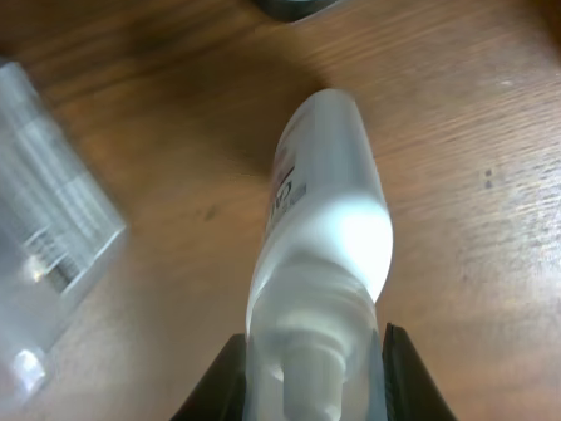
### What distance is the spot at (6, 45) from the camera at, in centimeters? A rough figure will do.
19cm.

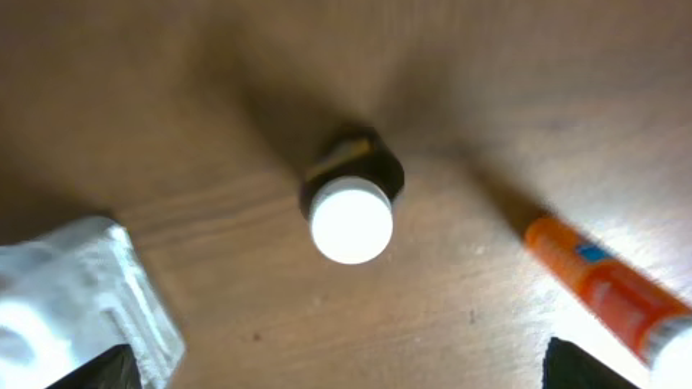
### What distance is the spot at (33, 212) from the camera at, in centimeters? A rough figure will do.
29cm.

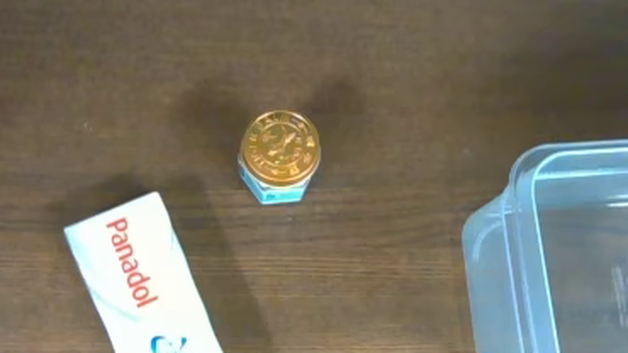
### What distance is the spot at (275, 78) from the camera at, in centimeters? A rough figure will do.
34cm.

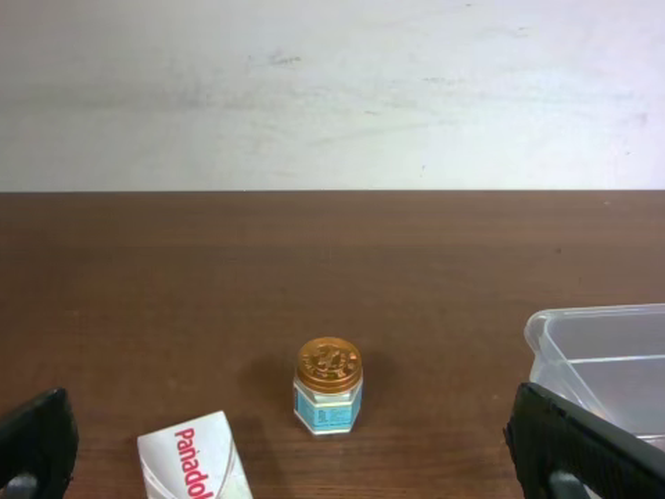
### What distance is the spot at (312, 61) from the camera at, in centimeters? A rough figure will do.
55cm.

